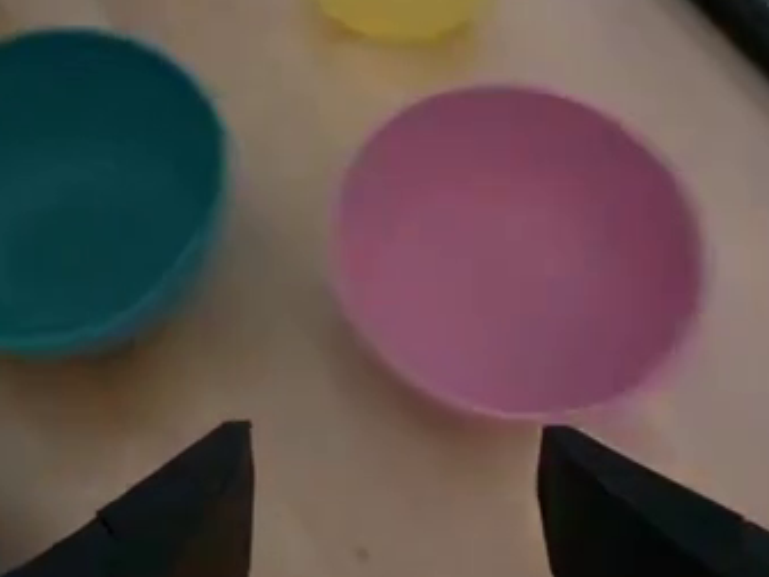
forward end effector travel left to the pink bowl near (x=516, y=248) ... 25.7 centimeters.
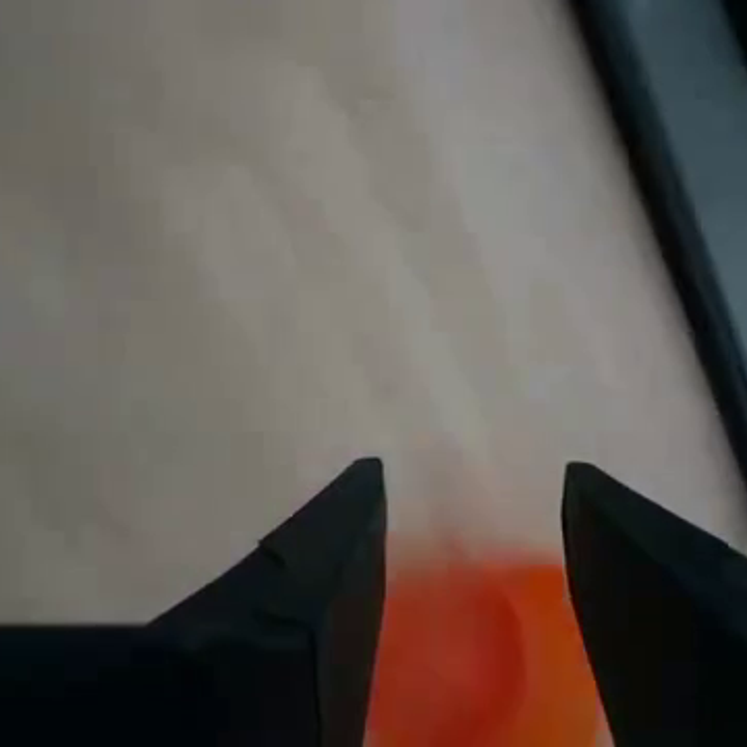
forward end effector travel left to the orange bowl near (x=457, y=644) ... 14.8 centimeters.
